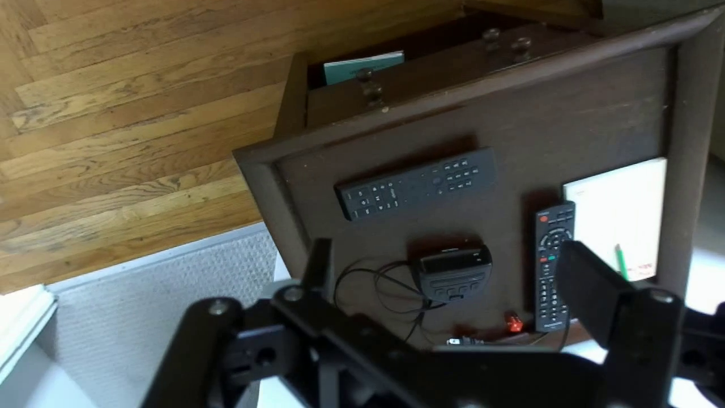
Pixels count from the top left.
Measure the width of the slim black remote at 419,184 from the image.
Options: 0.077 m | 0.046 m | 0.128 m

0.046 m

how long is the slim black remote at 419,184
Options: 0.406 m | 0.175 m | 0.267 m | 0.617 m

0.175 m

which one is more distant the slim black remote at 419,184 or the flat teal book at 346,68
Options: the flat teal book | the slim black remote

the flat teal book

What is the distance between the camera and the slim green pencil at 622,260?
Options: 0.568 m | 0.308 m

0.568 m

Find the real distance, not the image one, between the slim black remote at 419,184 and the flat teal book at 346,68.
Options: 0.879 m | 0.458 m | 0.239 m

0.458 m

